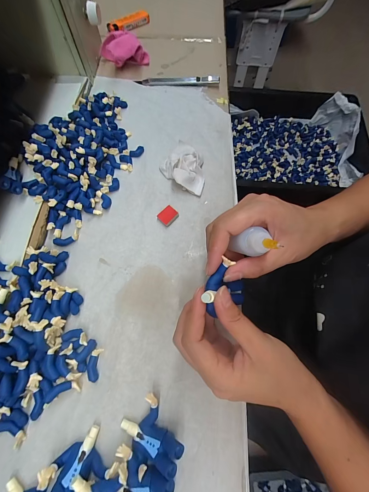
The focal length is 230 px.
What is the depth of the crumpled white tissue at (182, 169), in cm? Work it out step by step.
Endpoints: (160, 165), (202, 192)
True span ≈ 6.6 cm
Apparent span = √((202 − 160)² + (192 − 165)²) = 50 px
Distance = focal length × true span ÷ apparent span = 230 × 6.6 ÷ 50 = 30.4 cm
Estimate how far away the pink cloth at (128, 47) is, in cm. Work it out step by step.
Endpoints: (100, 54), (148, 54)
True span ≈ 7.8 cm
Apparent span = 148 − 100 = 48 px
Distance = focal length × true span ÷ apparent span = 230 × 7.8 ÷ 48 = 37.4 cm
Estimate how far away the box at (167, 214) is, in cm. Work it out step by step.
Endpoints: (160, 222), (174, 209)
True span ≈ 2.4 cm
Apparent span = √((174 − 160)² + (222 − 209)²) = 19 px
Distance = focal length × true span ÷ apparent span = 230 × 2.4 ÷ 19 = 29.1 cm
